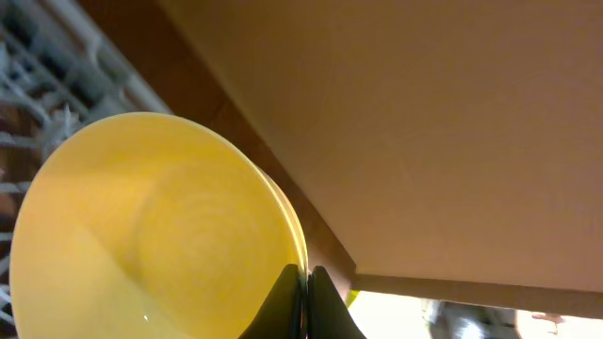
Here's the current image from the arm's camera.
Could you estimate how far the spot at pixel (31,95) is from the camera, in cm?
About 25.4 centimeters
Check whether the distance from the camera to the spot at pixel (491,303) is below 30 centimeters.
No
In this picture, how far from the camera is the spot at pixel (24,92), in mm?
About 249 millimeters
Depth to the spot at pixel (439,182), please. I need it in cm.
About 38.4 centimeters
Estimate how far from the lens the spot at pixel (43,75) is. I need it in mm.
About 250 millimeters
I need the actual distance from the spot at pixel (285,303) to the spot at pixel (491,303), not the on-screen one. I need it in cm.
About 50.6 centimeters
